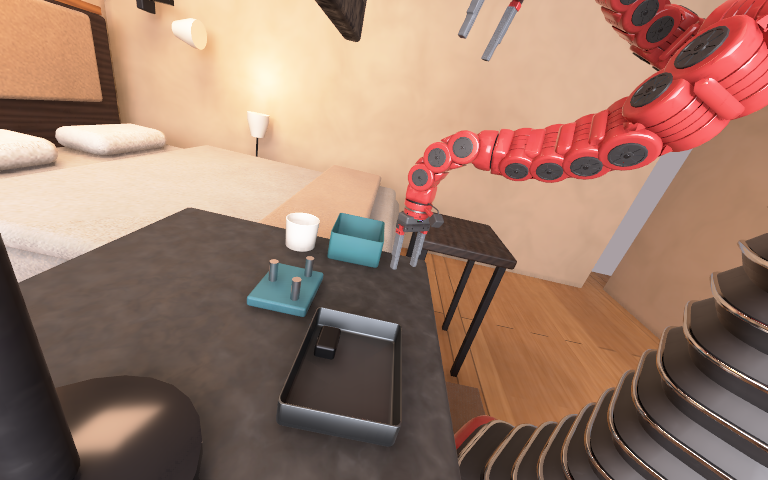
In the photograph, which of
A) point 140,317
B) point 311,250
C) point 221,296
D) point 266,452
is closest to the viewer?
point 266,452

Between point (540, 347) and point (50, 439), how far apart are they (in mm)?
2243

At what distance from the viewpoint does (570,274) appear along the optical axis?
2.933 meters

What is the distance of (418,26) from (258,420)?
2599 millimetres

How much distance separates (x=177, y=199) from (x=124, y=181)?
0.296 meters

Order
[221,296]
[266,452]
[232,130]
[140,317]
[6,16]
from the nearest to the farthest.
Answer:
[266,452] < [140,317] < [221,296] < [6,16] < [232,130]

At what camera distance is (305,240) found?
0.869 metres

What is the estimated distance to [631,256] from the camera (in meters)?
2.839

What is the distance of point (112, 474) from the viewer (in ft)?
0.975

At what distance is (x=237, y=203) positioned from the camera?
1401mm

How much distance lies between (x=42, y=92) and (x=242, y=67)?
1.216 meters

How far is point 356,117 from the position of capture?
96.60 inches

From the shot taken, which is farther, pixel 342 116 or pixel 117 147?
pixel 342 116

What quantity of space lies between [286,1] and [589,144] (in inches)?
101.19

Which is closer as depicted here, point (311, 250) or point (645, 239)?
point (311, 250)

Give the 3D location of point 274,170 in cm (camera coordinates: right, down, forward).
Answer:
(-78.1, -49.5, 206.2)

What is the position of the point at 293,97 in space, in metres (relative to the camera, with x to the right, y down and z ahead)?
(-0.757, -1.192, 2.419)

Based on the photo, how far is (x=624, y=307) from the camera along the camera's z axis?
2789mm

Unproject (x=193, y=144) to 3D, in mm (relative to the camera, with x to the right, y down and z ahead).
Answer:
(-1727, -866, 2623)

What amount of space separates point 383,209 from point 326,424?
1.477 meters

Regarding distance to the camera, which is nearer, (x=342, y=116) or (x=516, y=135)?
(x=516, y=135)

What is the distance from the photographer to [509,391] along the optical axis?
5.106 feet

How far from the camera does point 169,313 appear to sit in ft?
1.842
